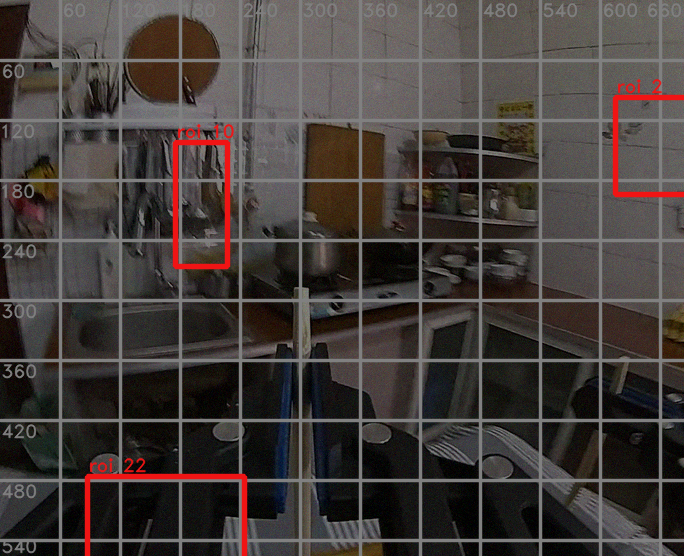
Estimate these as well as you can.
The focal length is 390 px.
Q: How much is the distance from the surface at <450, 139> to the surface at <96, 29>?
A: 1.66 m.
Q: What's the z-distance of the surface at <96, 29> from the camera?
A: 1.01 m.
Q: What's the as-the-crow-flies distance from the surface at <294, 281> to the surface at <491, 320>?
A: 0.80 m.
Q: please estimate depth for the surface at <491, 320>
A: 1.50 m.
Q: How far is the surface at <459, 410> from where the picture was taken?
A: 1.64 m.
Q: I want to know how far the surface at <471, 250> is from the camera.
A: 2.13 m.
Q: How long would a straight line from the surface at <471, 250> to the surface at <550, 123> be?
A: 0.83 m.
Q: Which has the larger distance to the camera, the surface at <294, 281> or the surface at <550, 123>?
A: The surface at <550, 123>.
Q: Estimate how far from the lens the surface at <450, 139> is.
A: 1.83 m.
